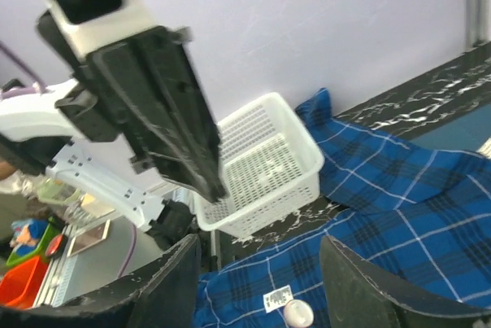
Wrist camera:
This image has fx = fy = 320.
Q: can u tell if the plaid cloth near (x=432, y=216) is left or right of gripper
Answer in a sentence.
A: Horizontally, the plaid cloth near (x=432, y=216) is offset from the gripper to the right.
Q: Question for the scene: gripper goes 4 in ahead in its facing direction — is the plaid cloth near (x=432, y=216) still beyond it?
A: Yep.
